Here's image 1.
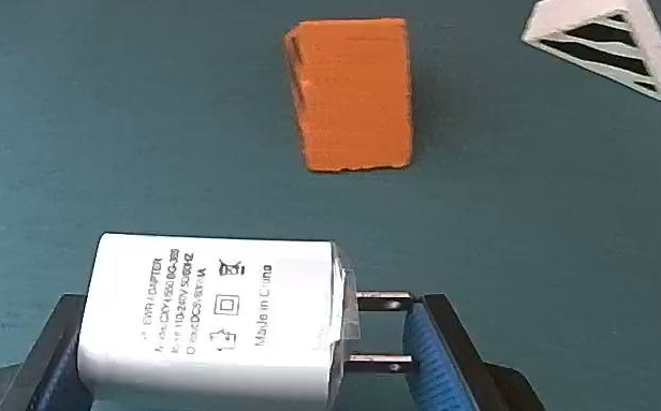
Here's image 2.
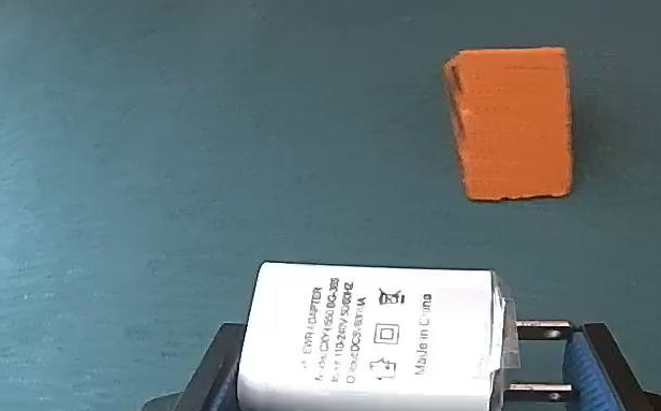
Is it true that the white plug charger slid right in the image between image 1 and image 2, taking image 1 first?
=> Yes.
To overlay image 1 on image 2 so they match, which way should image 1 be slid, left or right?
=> Right.
